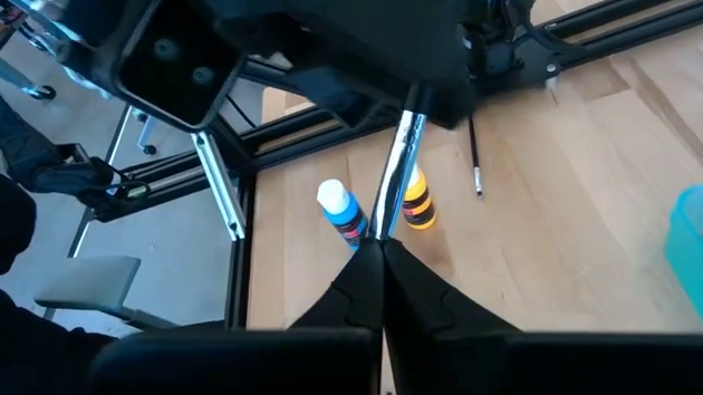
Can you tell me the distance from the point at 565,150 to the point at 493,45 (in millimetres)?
140

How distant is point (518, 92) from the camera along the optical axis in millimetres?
443

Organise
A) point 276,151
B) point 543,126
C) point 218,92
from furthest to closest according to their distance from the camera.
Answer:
1. point 276,151
2. point 543,126
3. point 218,92

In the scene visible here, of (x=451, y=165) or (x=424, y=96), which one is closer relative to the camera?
(x=424, y=96)

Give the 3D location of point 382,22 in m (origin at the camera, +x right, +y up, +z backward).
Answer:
(0.007, 0.041, -0.084)

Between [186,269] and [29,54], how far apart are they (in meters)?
3.503

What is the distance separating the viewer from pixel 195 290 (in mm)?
1526

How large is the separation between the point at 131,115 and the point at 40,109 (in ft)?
4.490

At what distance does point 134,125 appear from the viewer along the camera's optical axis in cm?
249.6

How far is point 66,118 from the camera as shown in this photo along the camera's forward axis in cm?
291.9

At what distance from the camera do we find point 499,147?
411 mm

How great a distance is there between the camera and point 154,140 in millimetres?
2290

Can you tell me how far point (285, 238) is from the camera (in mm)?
451

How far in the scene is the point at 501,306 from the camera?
0.325 meters

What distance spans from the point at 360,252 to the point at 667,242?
0.322 metres

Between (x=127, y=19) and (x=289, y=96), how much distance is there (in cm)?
48.8

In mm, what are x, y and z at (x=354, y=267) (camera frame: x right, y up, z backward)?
(1, -16, -84)

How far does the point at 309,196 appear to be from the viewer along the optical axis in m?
0.472

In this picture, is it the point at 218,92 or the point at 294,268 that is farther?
the point at 294,268

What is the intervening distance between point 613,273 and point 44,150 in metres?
0.664

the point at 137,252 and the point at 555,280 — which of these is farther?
the point at 137,252

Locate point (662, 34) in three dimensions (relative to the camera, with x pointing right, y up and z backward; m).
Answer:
(0.354, 0.186, -0.410)

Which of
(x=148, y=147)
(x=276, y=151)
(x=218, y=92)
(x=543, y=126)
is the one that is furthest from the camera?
(x=148, y=147)
